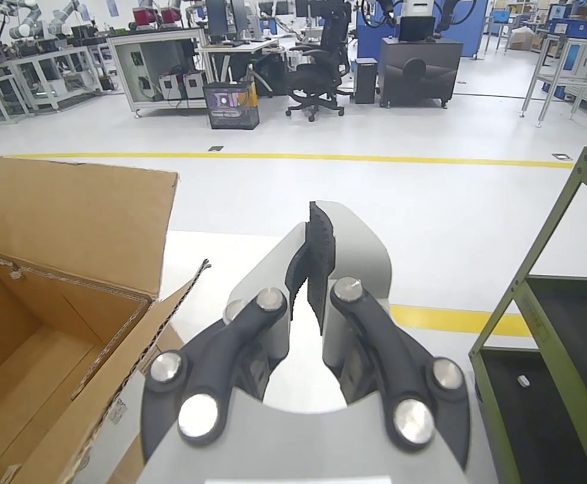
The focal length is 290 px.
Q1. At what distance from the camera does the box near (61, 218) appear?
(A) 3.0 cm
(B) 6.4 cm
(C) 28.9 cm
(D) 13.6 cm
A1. (C) 28.9 cm

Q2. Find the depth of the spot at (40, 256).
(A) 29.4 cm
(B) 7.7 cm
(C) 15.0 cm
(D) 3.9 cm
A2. (A) 29.4 cm

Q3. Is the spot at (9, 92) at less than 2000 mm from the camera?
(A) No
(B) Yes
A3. (A) No

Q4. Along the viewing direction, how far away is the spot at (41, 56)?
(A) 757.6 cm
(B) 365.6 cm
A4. (B) 365.6 cm

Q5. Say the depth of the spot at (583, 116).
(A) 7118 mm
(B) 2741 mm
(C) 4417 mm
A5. (B) 2741 mm

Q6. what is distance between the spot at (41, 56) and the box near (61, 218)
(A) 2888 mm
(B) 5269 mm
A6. (B) 5269 mm

